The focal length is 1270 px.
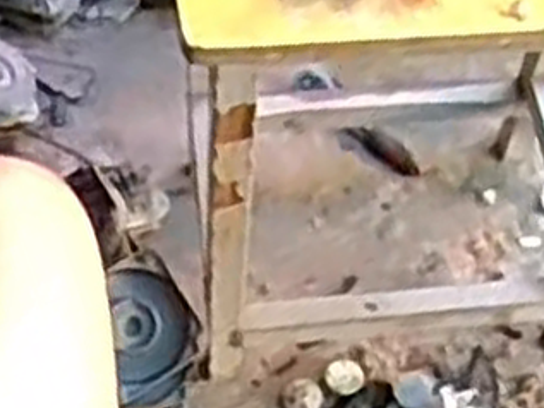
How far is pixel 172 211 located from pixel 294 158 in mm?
120

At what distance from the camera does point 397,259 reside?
1.08 m

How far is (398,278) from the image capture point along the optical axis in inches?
42.31

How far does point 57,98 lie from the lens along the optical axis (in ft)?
3.72

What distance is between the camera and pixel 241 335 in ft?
3.13

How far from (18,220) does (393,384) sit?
0.51m

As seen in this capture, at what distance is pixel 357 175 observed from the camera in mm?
1112

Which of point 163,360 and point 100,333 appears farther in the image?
point 163,360

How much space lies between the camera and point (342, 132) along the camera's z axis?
1.13 meters

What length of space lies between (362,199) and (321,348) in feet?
0.52

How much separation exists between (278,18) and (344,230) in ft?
1.51

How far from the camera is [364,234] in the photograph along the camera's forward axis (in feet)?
3.57

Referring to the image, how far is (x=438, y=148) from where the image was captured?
113.9cm

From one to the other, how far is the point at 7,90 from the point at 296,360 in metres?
0.34

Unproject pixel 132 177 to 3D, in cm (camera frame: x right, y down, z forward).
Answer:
(-11.2, -2.1, 102.3)

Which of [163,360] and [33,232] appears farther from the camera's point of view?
[163,360]

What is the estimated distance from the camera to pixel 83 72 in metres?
1.16

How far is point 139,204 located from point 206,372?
14.6cm

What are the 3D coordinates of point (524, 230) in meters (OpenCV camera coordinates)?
(0.220, 0.023, 1.095)

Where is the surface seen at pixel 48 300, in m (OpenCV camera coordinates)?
(-0.096, 0.042, 0.551)
